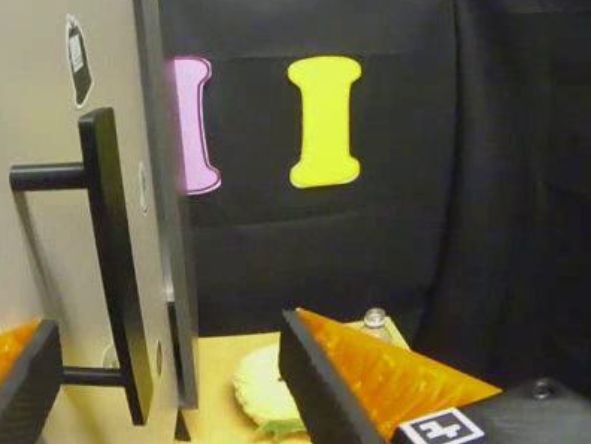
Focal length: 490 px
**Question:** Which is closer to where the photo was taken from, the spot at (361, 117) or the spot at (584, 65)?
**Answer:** spot at (584, 65)

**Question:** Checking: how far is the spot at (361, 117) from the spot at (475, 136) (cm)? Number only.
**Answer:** 27.0

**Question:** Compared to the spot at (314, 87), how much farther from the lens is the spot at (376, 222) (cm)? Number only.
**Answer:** 15.6

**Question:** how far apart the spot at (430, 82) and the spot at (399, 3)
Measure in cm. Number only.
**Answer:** 20.4

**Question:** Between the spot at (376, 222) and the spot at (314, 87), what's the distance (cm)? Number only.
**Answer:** 37.0

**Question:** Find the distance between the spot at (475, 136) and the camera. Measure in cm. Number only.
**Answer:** 102.6

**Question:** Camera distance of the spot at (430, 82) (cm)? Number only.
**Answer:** 100.4

